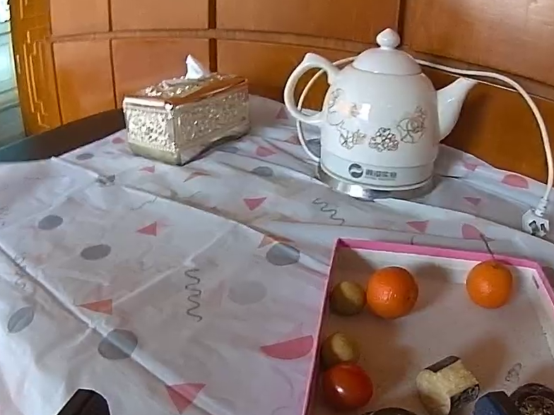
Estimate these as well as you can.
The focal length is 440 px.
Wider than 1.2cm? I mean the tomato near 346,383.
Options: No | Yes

Yes

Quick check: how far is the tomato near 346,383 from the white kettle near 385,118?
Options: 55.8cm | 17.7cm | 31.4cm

31.4cm

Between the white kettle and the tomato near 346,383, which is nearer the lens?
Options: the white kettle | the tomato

the tomato

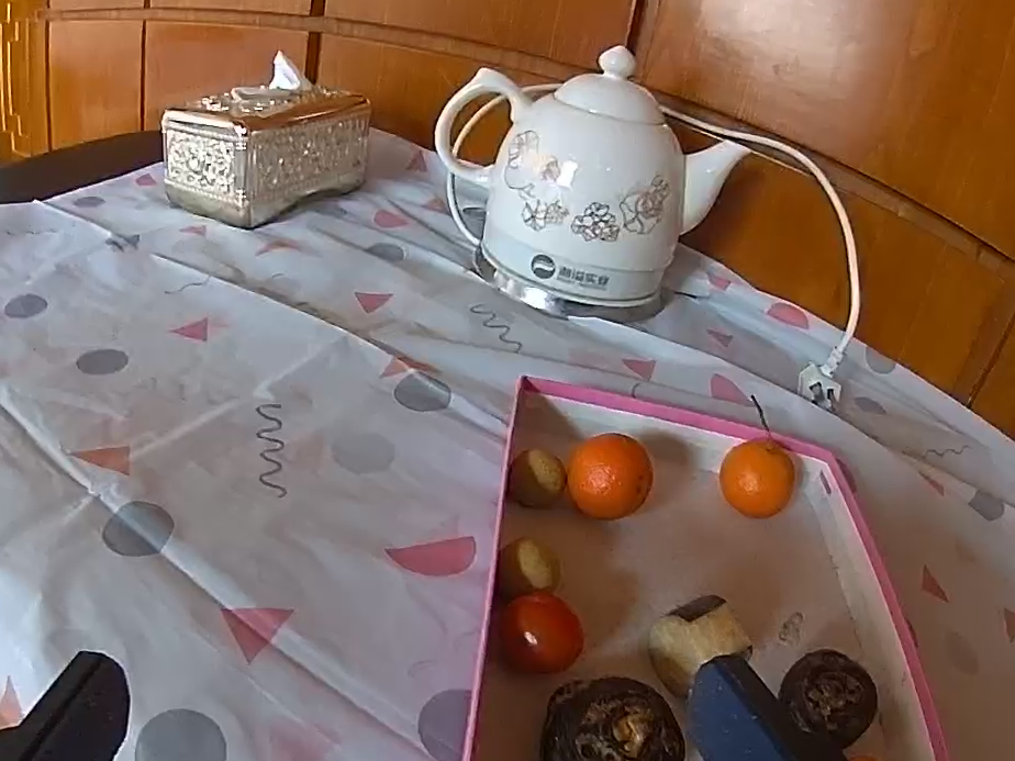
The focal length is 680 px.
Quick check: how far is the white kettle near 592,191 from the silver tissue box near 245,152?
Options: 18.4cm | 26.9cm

26.9cm

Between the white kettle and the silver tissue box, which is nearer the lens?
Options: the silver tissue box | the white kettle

the white kettle

